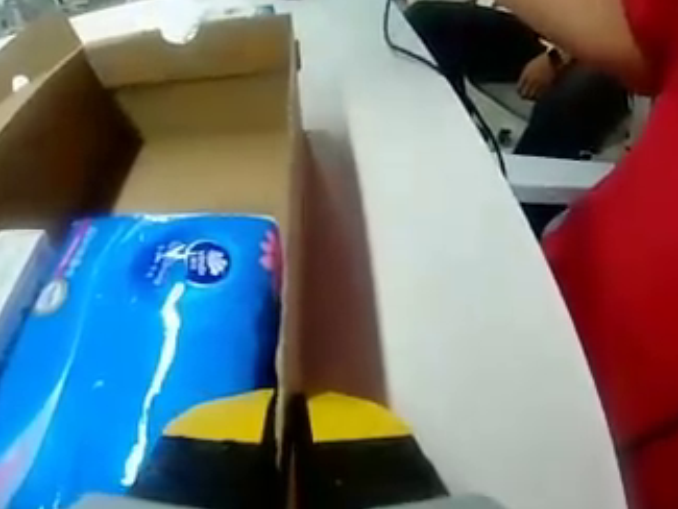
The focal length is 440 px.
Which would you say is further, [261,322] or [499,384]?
[499,384]

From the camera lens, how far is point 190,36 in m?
0.24

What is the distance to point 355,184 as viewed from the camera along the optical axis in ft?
0.90

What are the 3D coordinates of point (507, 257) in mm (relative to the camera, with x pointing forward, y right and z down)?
(232, 94, 4)

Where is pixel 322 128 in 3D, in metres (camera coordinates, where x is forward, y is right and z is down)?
(0.318, -0.011, -0.093)

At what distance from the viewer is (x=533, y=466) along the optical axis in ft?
0.51

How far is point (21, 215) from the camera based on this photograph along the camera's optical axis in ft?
0.61

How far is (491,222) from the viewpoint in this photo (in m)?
0.25

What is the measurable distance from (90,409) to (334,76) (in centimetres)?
34.4

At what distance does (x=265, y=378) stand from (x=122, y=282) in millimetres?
62

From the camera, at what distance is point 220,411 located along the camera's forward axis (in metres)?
0.10

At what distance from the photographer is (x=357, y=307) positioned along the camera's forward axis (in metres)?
0.21

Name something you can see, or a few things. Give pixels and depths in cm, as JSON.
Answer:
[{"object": "open shoe box", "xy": [51, 159], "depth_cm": 21.1}]

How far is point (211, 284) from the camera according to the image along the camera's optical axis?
145 millimetres

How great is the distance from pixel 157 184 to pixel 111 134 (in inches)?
2.53

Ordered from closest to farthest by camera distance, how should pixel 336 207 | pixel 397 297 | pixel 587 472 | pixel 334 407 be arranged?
pixel 334 407 < pixel 587 472 < pixel 397 297 < pixel 336 207

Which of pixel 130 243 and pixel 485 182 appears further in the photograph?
pixel 485 182

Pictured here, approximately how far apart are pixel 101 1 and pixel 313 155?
4.07 m
